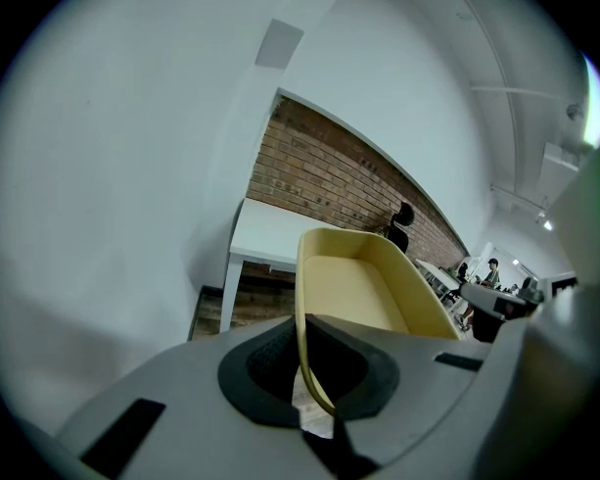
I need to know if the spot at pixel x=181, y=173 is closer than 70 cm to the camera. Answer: Yes.
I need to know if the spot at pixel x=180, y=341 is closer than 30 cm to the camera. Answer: No.
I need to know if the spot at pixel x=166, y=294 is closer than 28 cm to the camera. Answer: No.
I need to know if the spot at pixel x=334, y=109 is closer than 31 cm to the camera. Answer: No.
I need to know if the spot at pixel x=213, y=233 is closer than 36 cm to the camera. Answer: No.
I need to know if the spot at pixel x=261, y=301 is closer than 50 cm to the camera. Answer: No.
